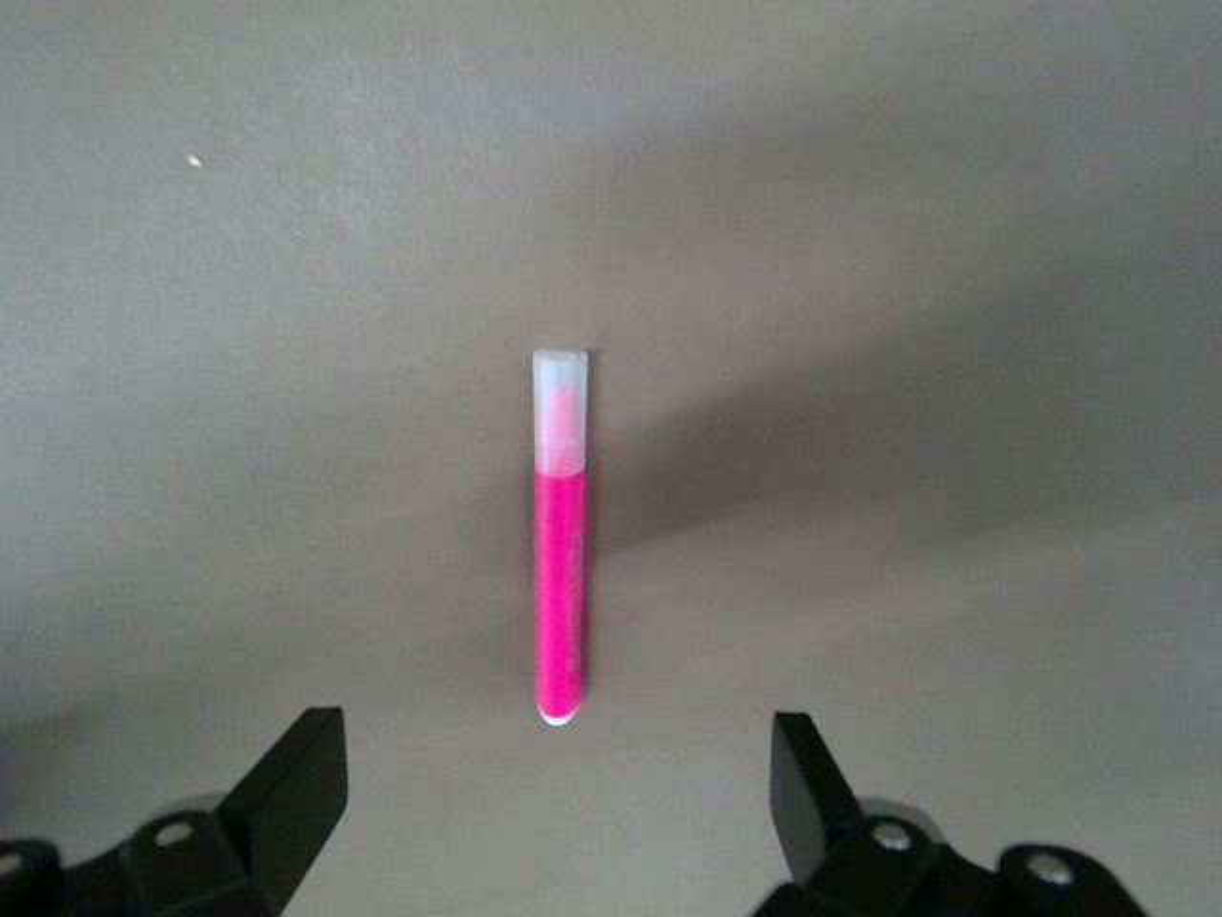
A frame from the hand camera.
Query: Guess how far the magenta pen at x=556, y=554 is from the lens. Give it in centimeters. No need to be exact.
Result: 24 cm.
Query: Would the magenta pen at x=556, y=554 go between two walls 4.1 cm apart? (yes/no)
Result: yes
